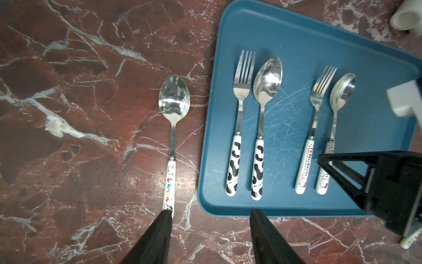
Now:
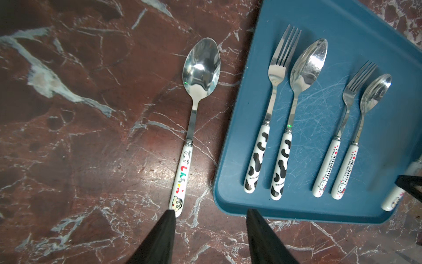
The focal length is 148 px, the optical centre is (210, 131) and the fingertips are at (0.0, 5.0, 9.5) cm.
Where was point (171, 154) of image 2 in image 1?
[159, 169]
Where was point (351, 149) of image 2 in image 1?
[328, 146]
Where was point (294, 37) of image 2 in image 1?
[250, 59]
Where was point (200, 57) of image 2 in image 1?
[169, 90]
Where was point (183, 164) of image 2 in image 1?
[169, 177]
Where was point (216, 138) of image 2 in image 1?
[196, 151]
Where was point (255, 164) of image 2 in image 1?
[231, 170]
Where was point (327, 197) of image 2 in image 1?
[312, 193]
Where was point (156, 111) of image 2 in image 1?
[142, 136]
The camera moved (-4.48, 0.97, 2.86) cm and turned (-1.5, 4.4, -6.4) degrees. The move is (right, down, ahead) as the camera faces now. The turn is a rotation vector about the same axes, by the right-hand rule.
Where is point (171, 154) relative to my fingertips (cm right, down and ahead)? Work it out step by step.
Match in image 1: (159, 169)
Lens distortion: small
Corrected for the turn = (159, 169) rotated by (1.5, -4.4, 6.4) degrees = (142, 159)
Parallax in x = 142 - 171 = -29 px
Pixels from centre = 142 - 210 = -68 px
Depth = (focal length * move right - pixels from centre * move ahead) / parallax = (148 * (-4.48) - (-68) * 2.86) / (-29) = (-663.04 - (-194.48)) / (-29) = -468.56 / (-29) = 16.2 cm
Right of the camera = (x - centre x) * depth / focal length = (171 - 210) * 16.2 / 148 = -4.3 cm
Down from the camera = (y - centre y) * depth / focal length = (154 - 131) * 16.2 / 148 = 2.5 cm
Offset = (right, down, depth) - fingertips = (-4.3, 2.5, 16.2) - (0.0, 5.0, 9.5) = (-4.3, -2.5, 6.7) cm
Would closing now pinch that exact spot? no
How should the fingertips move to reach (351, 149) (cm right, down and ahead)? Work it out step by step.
Match in image 1: (328, 146)
Lens distortion: small
Corrected for the turn = (328, 146) rotated by (1.5, -4.4, 6.4) degrees = (308, 153)
Parallax in x = 308 - 351 = -43 px
Pixels from centre = 308 - 210 = 98 px
Depth = (focal length * move right - pixels from centre * move ahead) / parallax = (148 * (-4.48) - 98 * 2.86) / (-43) = (-663.04 - 280.28) / (-43) = -943.32 / (-43) = 21.9 cm
Right of the camera = (x - centre x) * depth / focal length = (351 - 210) * 21.9 / 148 = 20.9 cm
Down from the camera = (y - centre y) * depth / focal length = (149 - 131) * 21.9 / 148 = 2.7 cm
Offset = (right, down, depth) - fingertips = (20.9, 2.7, 21.9) - (0.0, 5.0, 9.5) = (20.9, -2.3, 12.4) cm
Would closing now pinch that exact spot? no
